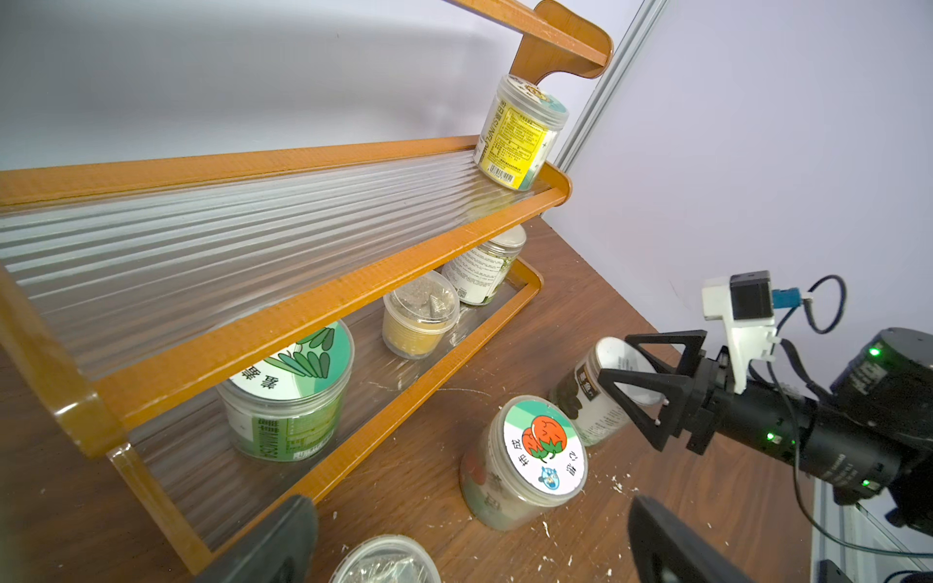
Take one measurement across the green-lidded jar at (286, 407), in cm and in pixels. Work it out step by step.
Real size ≈ 9.7 cm
Opposite edges: (232, 436), (350, 374)
Size in the image = √((350 - 232)² + (436 - 374)²) = 133 px
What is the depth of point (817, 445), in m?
0.254
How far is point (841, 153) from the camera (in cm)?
48.1
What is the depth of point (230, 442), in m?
0.256
